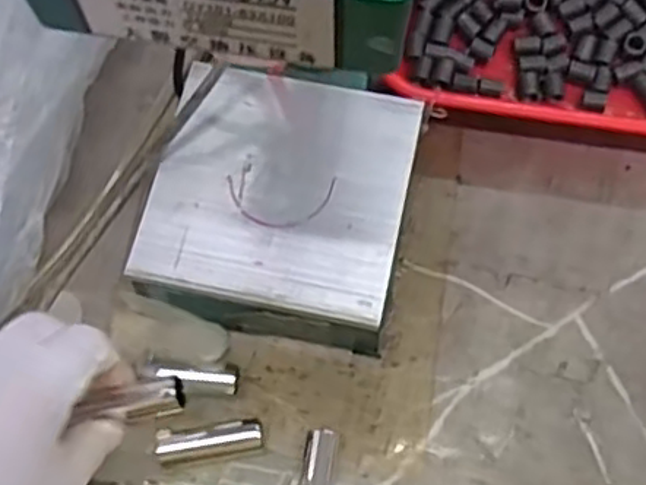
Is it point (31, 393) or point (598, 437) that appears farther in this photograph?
point (598, 437)

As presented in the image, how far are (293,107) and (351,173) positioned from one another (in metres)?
0.049

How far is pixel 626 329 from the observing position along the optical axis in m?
0.421

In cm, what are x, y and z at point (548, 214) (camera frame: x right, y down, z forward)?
(12.2, -1.5, 44.5)

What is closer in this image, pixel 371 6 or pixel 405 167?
pixel 371 6

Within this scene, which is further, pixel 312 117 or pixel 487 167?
pixel 487 167

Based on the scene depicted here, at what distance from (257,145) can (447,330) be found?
0.443 feet

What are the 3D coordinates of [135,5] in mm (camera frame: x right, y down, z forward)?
(-46, -58, 202)

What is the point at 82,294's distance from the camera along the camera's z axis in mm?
419

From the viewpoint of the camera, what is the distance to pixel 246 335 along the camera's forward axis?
16.65 inches

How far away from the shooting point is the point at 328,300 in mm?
373

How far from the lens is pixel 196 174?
398mm

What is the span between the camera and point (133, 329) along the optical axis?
0.423m

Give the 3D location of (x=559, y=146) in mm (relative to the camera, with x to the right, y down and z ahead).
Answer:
(133, -54, 464)

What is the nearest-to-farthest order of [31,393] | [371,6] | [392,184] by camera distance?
[371,6], [31,393], [392,184]

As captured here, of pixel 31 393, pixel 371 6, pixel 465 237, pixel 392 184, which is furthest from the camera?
pixel 465 237

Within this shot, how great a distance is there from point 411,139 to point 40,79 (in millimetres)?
177

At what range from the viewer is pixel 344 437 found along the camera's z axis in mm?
399

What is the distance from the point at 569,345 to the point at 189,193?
0.675ft

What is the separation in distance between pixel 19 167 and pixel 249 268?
113 mm

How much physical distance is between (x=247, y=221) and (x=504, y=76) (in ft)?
0.588

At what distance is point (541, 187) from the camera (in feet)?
1.480

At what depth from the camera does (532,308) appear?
16.76 inches
